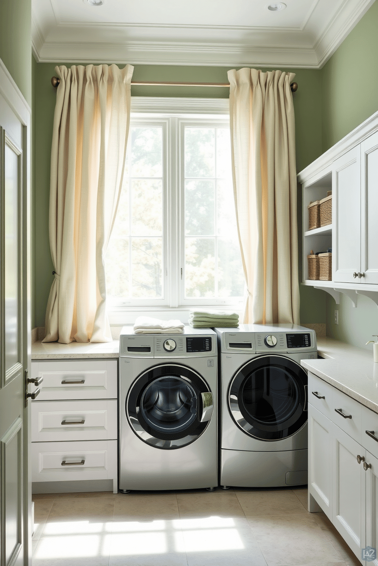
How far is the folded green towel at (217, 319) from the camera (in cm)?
290.6
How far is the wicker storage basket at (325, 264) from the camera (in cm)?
274.0
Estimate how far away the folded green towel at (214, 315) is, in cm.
290.4
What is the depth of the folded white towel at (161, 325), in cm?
267.4
